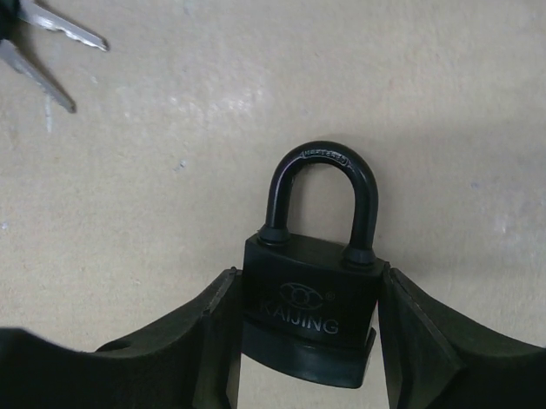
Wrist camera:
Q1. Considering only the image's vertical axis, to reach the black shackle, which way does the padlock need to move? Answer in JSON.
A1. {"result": "up"}

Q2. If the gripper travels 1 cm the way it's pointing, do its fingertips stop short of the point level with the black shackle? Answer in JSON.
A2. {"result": true}

